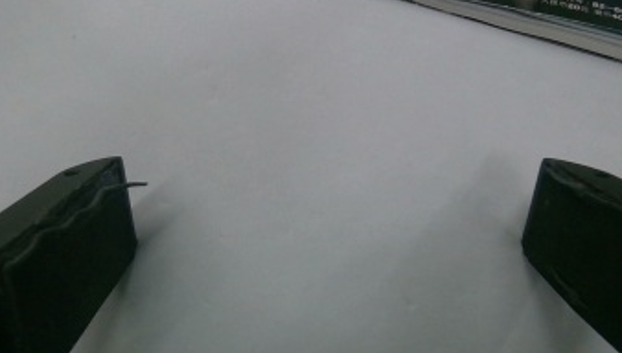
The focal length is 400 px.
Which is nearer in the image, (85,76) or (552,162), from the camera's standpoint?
(552,162)

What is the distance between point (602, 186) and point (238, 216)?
75 mm

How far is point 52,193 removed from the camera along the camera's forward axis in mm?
67

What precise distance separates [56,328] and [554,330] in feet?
0.326

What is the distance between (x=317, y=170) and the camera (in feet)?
0.341

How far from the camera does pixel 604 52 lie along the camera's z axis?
12.2 cm

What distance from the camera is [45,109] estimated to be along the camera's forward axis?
0.108 metres

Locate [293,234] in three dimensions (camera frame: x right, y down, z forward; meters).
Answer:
(-0.004, 0.014, 0.097)

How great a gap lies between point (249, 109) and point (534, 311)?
8.6 centimetres

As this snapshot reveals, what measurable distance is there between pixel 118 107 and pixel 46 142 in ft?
0.067

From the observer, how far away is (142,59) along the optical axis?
0.380 feet

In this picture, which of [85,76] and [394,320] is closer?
[394,320]

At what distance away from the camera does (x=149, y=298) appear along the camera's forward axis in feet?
0.294

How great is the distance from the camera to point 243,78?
114mm

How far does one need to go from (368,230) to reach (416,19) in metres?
0.070

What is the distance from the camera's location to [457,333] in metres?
0.089

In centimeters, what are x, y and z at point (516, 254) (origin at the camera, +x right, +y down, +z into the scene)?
(4.9, 1.9, 9.7)

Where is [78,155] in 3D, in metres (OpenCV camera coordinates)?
(-0.061, -0.006, 0.103)

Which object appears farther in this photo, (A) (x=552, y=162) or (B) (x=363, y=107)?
(B) (x=363, y=107)

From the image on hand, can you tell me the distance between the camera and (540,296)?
0.093 meters

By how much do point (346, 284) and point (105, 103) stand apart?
81 millimetres
